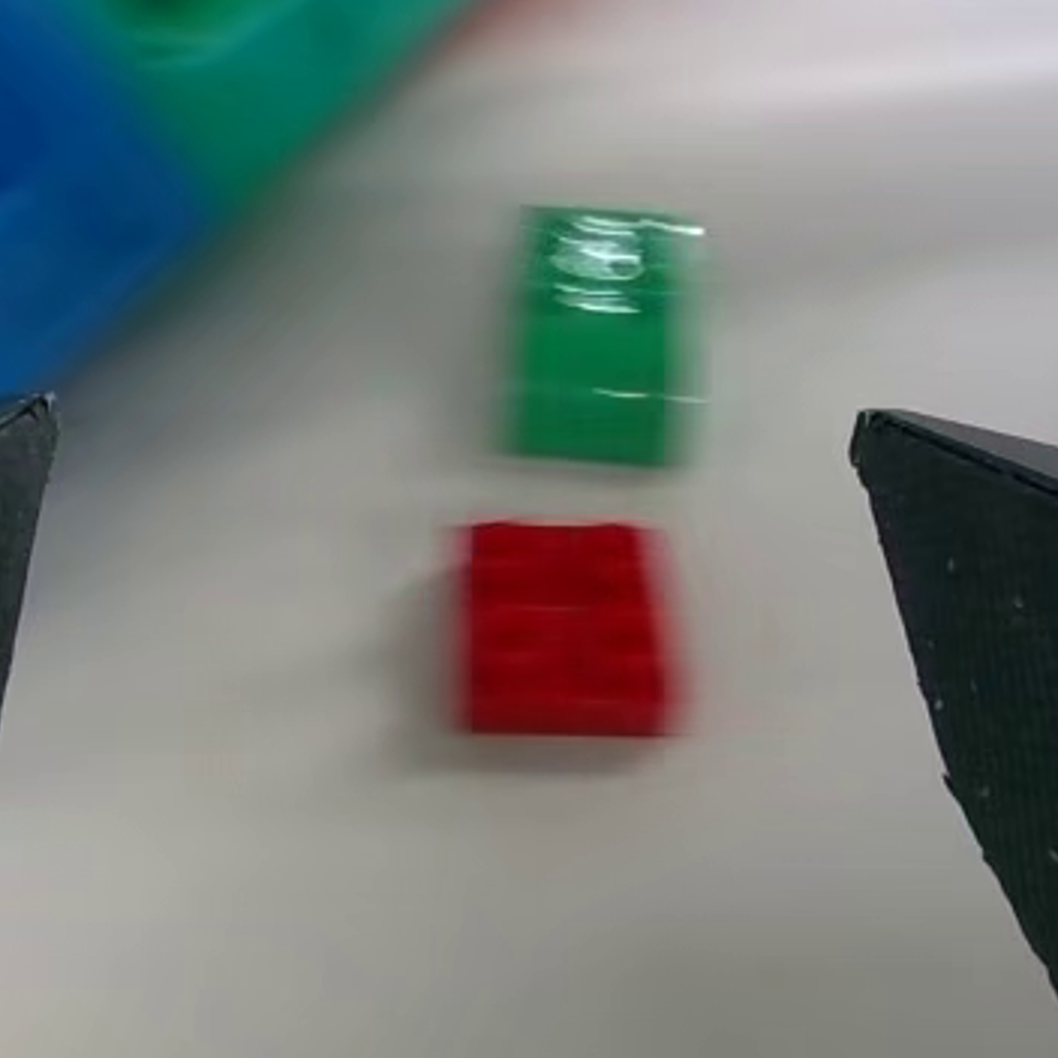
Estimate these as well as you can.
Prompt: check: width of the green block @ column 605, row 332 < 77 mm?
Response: yes

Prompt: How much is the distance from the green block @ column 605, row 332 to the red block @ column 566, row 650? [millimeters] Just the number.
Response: 66

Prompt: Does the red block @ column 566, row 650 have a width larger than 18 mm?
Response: yes

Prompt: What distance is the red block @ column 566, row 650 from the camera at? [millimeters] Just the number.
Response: 173

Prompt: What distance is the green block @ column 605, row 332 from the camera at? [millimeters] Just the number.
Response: 217

